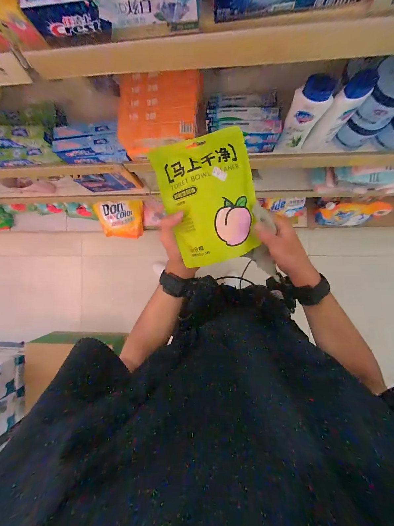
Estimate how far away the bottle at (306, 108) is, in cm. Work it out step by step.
Opposite edges: (328, 75), (276, 151)
Actual size: about 22.2 cm
Size in the image = sqrt((328 - 276)^2 + (151 - 75)^2) = 92 px
Focal length: about 210 px
Depth = focal length * actual size / size in the image = 210 * 22.2 / 92 = 50.7 cm
